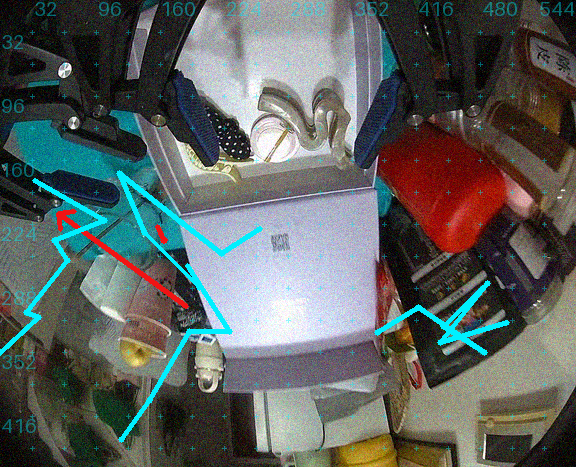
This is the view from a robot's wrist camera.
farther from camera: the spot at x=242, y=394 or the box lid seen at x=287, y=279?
The spot at x=242, y=394, by depth.
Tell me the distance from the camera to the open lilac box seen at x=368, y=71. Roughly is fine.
Roughly 0.16 metres from the viewpoint.
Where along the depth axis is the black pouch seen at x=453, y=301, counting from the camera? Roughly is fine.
That's 0.19 metres.
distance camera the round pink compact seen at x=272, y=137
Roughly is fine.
The depth is 0.23 metres.
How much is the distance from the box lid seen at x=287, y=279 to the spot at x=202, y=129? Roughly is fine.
It comes to 0.19 metres.
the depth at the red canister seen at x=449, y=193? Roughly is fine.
Depth: 0.14 metres.
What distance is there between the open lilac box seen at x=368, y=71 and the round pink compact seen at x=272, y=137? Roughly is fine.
Estimated: 0.12 metres.
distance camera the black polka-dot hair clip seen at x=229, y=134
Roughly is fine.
Around 0.21 metres.
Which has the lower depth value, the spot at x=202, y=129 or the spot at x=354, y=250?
The spot at x=202, y=129 is in front.
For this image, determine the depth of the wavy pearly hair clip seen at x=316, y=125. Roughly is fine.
0.20 metres or so.
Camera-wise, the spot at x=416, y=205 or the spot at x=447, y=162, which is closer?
The spot at x=447, y=162, I think.
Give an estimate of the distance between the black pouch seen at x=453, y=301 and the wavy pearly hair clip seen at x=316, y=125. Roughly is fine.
About 0.24 metres, straight-line.
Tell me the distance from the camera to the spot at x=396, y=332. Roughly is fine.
Its depth is about 0.40 metres.
